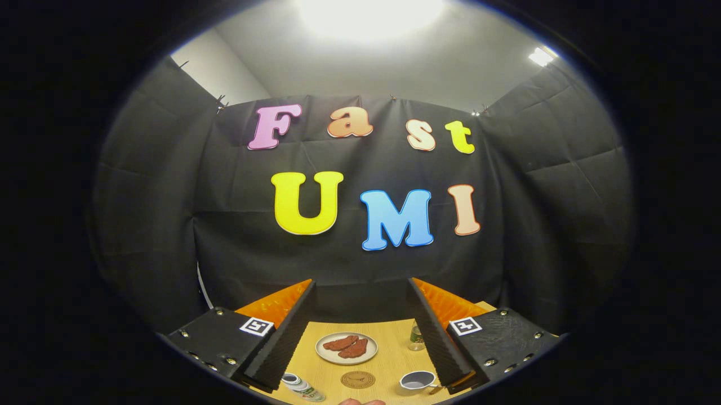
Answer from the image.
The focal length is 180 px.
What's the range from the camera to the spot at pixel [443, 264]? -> 832mm
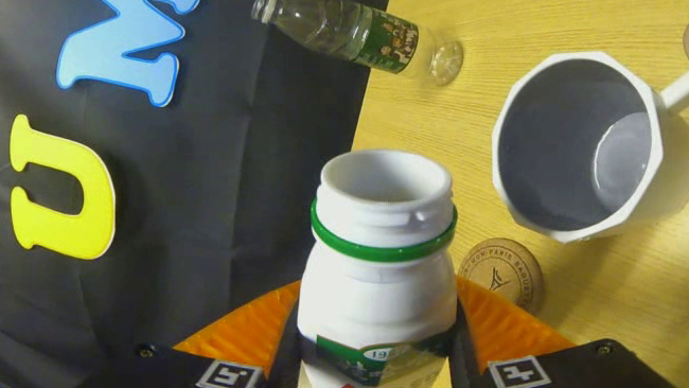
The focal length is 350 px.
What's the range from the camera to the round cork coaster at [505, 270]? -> 279mm
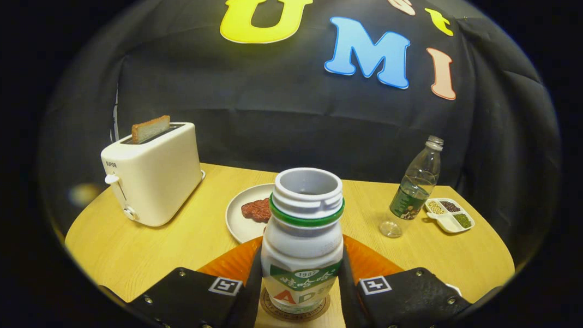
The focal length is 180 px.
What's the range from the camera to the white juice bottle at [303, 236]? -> 88mm
